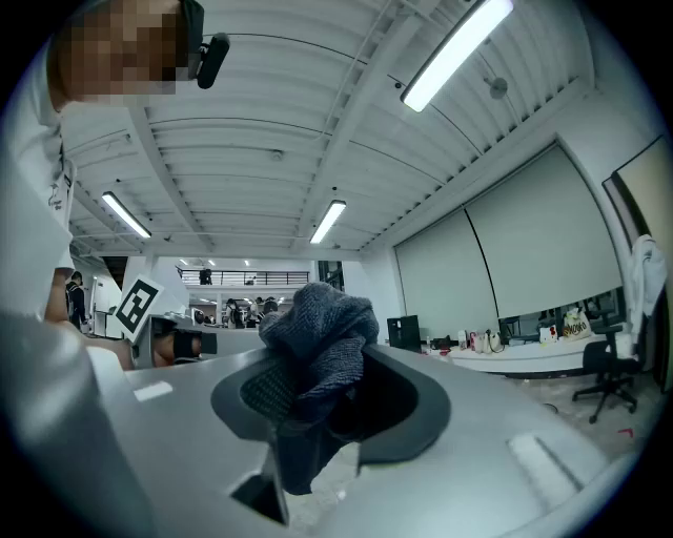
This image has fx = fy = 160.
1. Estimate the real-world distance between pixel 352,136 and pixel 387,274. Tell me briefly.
Around 9.6 feet.
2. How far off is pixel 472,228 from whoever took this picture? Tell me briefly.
Around 6.6 feet.
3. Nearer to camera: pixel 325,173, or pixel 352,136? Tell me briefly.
Pixel 352,136 is nearer.
